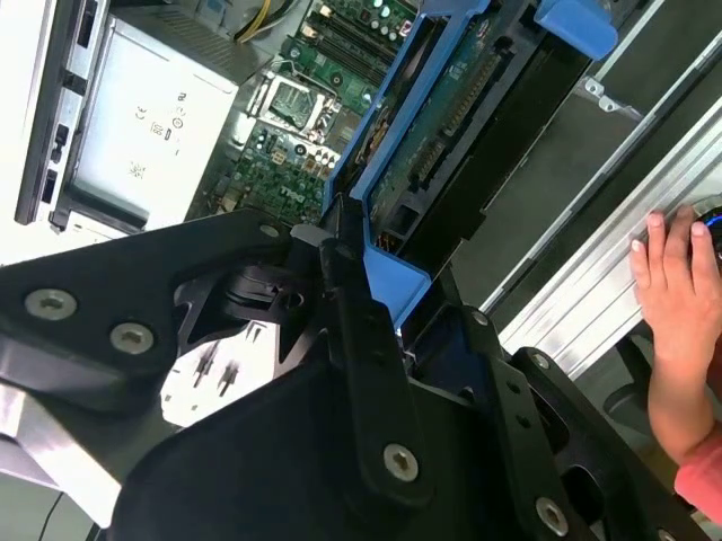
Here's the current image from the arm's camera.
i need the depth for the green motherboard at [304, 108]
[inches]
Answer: ~16.5 inches
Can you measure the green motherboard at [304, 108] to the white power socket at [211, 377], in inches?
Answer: ~15.4 inches
